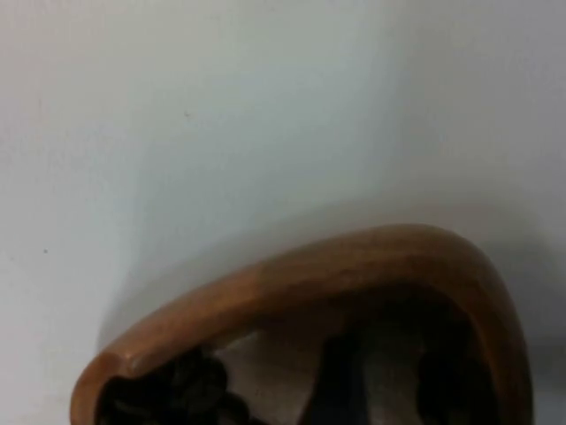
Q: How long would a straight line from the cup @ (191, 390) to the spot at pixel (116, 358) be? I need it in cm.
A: About 1.7 centimeters.
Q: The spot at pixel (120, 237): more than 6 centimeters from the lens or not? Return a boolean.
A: True
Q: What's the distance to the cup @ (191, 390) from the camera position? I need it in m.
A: Close to 0.116 meters.
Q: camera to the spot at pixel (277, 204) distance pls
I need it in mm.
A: Maybe 127 millimeters.
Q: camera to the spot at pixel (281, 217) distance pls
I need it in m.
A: It's roughly 0.127 meters from the lens.
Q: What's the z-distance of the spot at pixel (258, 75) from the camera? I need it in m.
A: Estimated at 0.124 meters.
